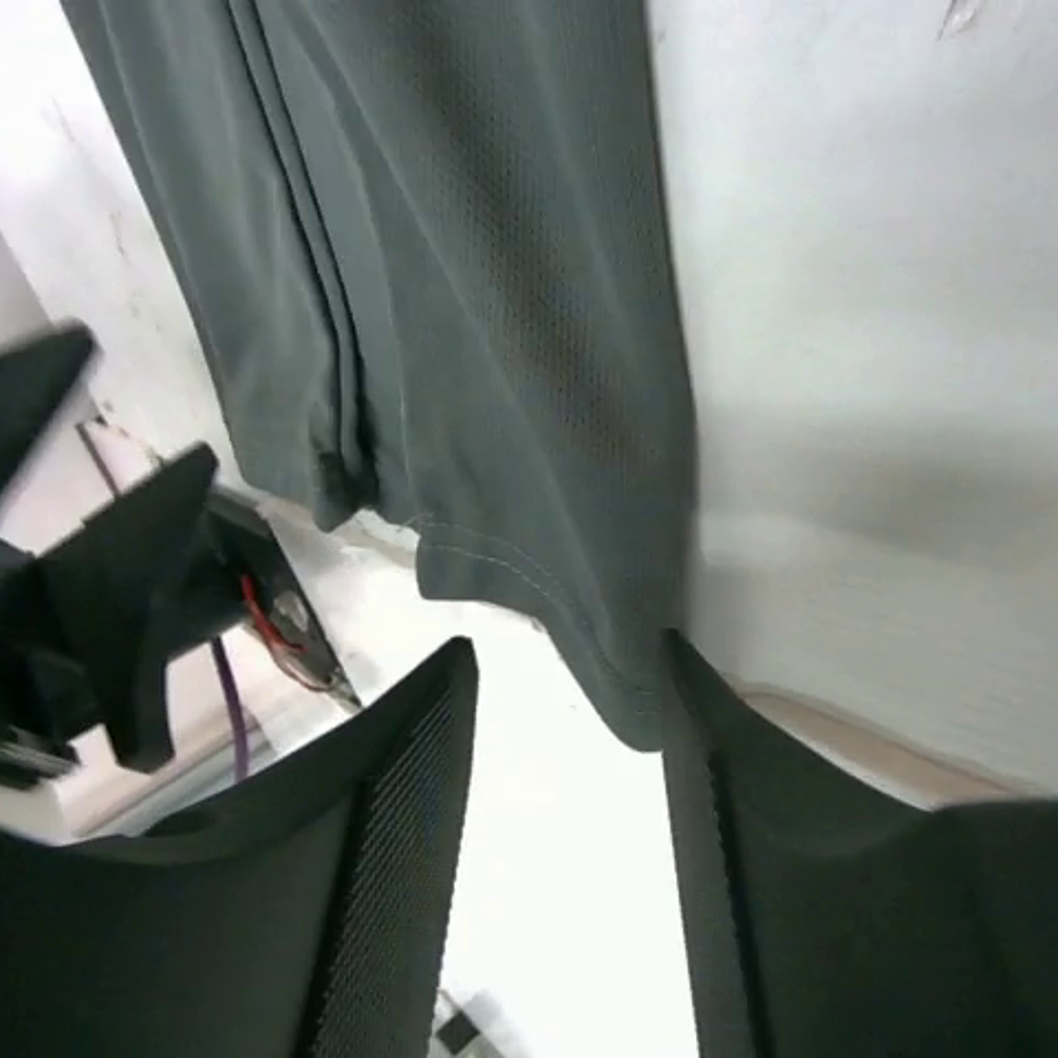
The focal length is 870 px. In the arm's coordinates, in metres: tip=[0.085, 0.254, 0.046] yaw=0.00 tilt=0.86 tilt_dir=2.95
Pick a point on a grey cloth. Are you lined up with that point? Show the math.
Grey cloth: pixel (318, 208)
Going straight down, the gripper lands at: (663, 583)
Error right in the picture ≈ -0.118 m
Error up in the picture ≈ 0.037 m
Picture right, in the arm's axes = (cos(yaw), sin(yaw)) = (cos(0.00), sin(0.00)) = (1.000, 0.000)
Picture up, in the arm's axes = (-sin(yaw), cos(yaw)) = (0.000, 1.000)
Move = error right × picture right + error up × picture up = -0.118 × (1.000, 0.000) + 0.037 × (0.000, 1.000) = (-0.118, 0.037) m
New position = tip + move = (0.085, 0.254) + (-0.118, 0.037) = (-0.033, 0.291) m
Length of the move = √((-0.118)² + 0.037²) = 0.124 m
Lined up (within 0.02 m)? 0.124 ≥ 0.02, so no
